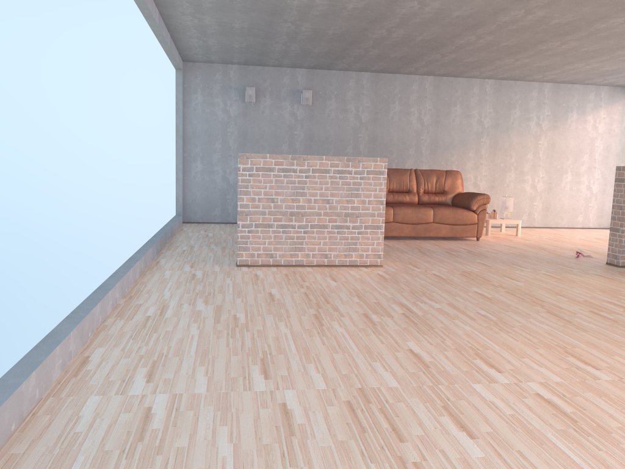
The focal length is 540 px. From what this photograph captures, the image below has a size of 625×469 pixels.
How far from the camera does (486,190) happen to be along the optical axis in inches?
363

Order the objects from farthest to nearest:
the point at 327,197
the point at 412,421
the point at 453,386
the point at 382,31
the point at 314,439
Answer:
the point at 382,31
the point at 327,197
the point at 453,386
the point at 412,421
the point at 314,439

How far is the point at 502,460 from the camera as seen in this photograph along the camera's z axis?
1.82 meters

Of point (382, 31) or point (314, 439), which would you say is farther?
point (382, 31)

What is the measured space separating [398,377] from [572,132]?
8.29 meters

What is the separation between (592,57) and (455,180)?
2358mm

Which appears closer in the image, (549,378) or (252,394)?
(252,394)

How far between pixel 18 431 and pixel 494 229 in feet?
26.8

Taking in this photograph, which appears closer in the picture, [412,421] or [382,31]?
[412,421]

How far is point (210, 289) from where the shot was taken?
13.6 feet

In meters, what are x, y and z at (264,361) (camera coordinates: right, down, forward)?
(-0.24, 0.63, 2.67)

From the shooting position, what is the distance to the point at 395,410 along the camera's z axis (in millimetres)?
2173

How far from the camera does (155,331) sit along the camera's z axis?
121 inches

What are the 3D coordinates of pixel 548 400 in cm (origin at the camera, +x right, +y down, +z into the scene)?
(101, 71, 232)

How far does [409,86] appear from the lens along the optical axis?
28.9 ft

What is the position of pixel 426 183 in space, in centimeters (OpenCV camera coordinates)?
(169, -75, 798)

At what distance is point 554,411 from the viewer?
7.23 feet

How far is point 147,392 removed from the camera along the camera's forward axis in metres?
2.27

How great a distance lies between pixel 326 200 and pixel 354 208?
28cm

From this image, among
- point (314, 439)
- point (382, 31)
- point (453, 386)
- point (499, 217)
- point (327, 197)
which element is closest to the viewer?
point (314, 439)

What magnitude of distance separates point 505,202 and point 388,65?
2.73 meters

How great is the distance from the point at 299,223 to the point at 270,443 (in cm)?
334

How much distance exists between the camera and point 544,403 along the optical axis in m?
2.28
